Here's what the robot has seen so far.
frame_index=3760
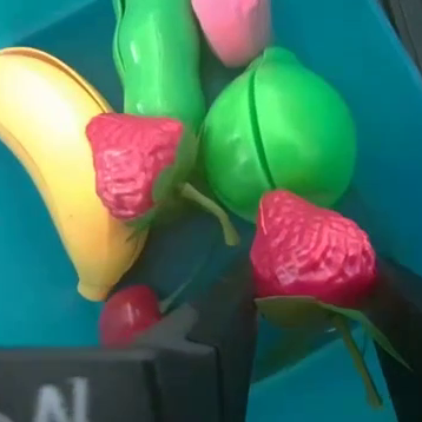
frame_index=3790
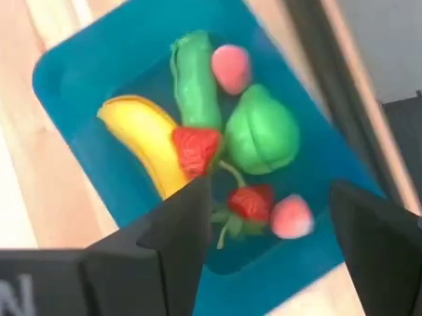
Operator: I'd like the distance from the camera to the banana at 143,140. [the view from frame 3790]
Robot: 19.1 cm or so.
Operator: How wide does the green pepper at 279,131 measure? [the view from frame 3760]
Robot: 4.4 cm, roughly.
